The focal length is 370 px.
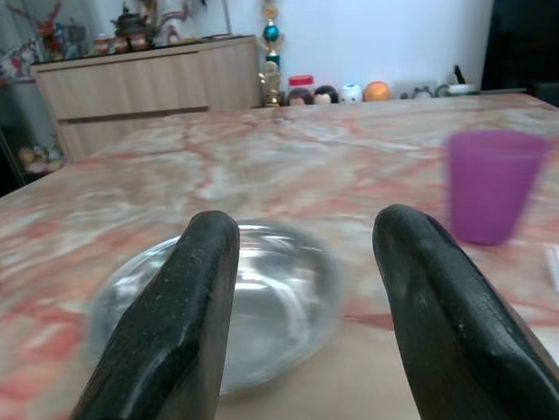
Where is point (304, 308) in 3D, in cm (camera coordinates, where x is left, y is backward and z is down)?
(-1.5, -22.0, 5.9)

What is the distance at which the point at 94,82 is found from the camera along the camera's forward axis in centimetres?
109.4

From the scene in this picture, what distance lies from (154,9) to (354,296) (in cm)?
136.3

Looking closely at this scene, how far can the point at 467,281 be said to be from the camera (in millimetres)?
65

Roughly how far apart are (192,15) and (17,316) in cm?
134.8

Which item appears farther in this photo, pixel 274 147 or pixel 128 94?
pixel 128 94

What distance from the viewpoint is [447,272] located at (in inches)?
2.66

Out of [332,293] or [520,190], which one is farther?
[520,190]

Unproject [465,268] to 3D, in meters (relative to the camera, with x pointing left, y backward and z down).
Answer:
(-0.035, -0.068, 0.011)

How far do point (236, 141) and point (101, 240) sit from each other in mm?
353

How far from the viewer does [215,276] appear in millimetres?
69

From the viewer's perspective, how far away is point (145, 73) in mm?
1048

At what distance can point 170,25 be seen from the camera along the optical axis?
1236 millimetres

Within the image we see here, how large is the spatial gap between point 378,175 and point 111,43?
0.982m

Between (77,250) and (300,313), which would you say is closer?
(300,313)

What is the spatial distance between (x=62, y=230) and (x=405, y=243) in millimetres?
430

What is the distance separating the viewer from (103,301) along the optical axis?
219mm

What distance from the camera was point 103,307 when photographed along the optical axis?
0.710 feet

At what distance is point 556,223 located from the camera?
0.319 metres

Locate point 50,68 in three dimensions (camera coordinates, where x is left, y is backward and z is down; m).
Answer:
(0.686, -1.103, -0.424)

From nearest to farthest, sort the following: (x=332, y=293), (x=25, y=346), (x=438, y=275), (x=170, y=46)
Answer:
(x=438, y=275) < (x=332, y=293) < (x=25, y=346) < (x=170, y=46)

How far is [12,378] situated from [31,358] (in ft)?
0.048

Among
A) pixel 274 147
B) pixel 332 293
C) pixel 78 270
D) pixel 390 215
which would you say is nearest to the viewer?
pixel 390 215
